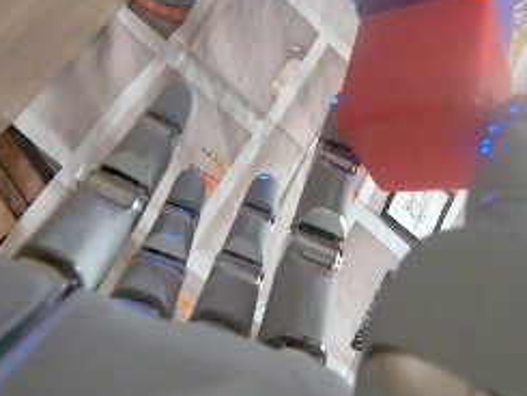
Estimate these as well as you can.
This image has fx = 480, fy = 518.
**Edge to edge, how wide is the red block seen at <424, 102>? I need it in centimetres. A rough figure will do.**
about 4 cm

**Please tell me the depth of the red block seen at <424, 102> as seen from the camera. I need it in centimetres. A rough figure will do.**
about 12 cm

